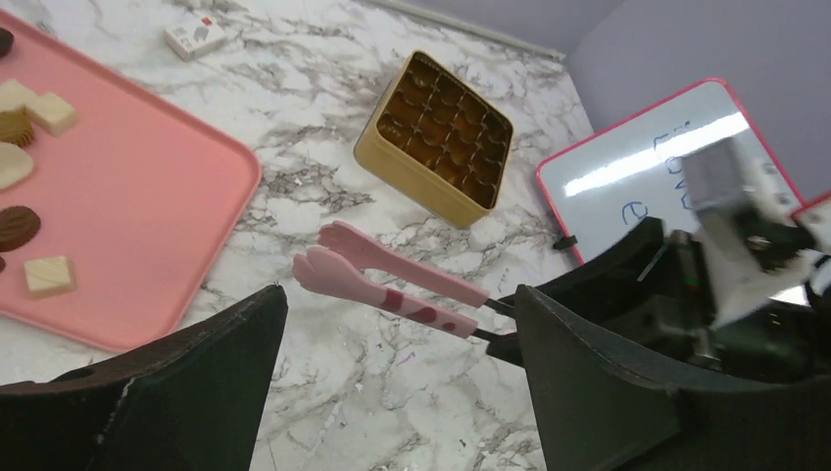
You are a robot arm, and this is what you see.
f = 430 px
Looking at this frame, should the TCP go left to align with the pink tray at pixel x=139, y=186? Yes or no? yes
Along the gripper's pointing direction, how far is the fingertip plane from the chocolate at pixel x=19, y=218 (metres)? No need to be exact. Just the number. 0.13
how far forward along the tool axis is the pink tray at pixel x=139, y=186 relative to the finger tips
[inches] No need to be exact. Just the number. 8
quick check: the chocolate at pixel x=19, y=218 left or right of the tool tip left
